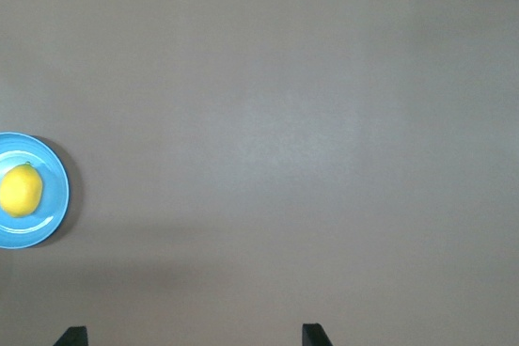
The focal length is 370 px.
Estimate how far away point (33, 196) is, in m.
0.589
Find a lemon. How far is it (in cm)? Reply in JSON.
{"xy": [21, 188], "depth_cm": 57.6}
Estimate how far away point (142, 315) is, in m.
0.651
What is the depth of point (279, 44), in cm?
61.9
